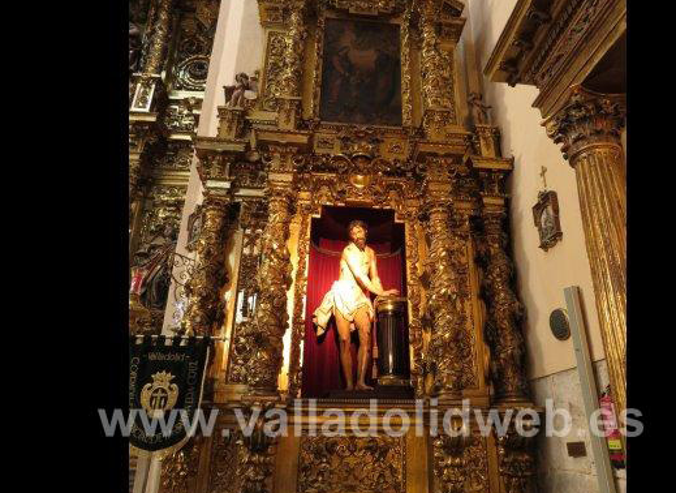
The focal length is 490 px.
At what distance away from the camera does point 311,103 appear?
22.9 ft

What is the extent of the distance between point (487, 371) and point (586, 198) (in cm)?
258

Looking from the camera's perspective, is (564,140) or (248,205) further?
(248,205)

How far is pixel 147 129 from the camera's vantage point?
32.0ft

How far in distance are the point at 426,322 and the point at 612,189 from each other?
2.76 m

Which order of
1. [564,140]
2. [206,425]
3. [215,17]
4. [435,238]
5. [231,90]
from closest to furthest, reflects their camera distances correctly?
[564,140] → [206,425] → [435,238] → [231,90] → [215,17]

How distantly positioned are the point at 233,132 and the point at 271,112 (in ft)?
2.16

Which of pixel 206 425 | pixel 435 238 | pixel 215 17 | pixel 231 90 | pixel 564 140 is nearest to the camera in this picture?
pixel 564 140

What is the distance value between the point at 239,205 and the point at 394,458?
3.49 m

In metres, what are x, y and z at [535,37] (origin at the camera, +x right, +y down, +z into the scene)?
(1.74, -1.84, 4.14)

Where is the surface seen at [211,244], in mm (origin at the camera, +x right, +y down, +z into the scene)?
(-1460, -25, 5819)

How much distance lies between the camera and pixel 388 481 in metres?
4.88

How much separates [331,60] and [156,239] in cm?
465

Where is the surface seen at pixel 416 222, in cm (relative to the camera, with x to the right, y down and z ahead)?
(101, -31, 625)

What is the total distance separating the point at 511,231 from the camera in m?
6.16

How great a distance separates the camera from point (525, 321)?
5537 millimetres

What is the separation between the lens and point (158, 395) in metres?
4.42

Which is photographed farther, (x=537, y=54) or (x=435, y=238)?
(x=435, y=238)

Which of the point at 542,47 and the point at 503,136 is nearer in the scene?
the point at 542,47

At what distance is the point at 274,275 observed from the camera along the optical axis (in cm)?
557

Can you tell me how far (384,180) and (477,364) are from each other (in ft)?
8.56

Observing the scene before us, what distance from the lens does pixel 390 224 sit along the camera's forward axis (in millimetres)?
6662

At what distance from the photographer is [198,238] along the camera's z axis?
6.01 meters
